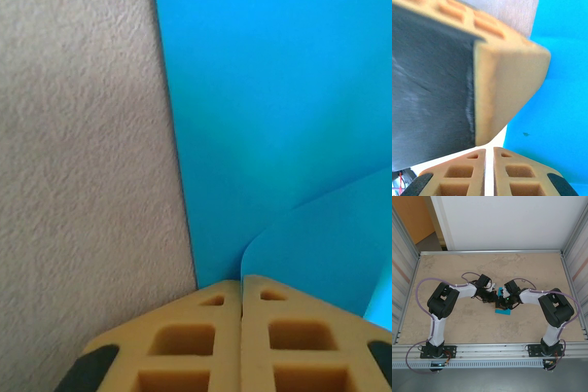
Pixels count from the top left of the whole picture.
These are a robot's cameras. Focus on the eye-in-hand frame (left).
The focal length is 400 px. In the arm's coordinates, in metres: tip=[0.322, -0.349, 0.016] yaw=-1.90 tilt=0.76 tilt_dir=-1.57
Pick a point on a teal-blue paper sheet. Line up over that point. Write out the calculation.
Teal-blue paper sheet: at (290, 78)
Where the gripper would land: (236, 293)
Gap right in the picture ~ 0.014 m
Gap up in the picture ~ 0.050 m
Picture right, in the arm's axes = (cos(yaw), sin(yaw)) = (cos(-1.90), sin(-1.90)) = (-0.323, -0.946)
Picture up, in the arm's axes = (-sin(yaw), cos(yaw)) = (0.946, -0.323)
Move = gap right * picture right + gap up * picture up = 0.014 * (-0.323, -0.946) + 0.050 * (0.946, -0.323) = (0.043, -0.029) m
Goal = tip + move = (0.322, -0.349) + (0.043, -0.029) = (0.365, -0.378) m
Distance to move = sqrt(0.043**2 + (-0.029)**2) = 0.052 m
Lined up before moving (within 0.02 m)? 0.052 >= 0.02, so no
